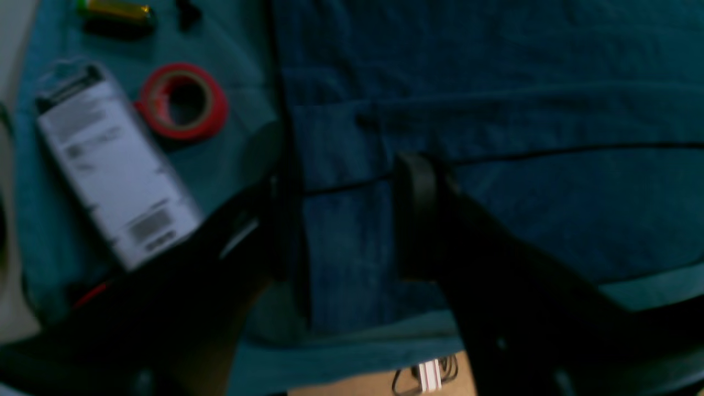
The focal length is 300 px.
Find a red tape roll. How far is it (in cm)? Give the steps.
Pixel: (179, 75)
Endpoints: (170, 138), (198, 67)
Size in the image = √((198 - 170)² + (138 - 67)²) = 76 px
Actual size ≈ 4.7 cm
Distance from the camera = focal length × actual size / size in the image = 300 × 4.7 / 76 = 18.6 cm
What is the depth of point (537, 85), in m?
0.212
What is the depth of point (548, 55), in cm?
21.3
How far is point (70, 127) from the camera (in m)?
0.175
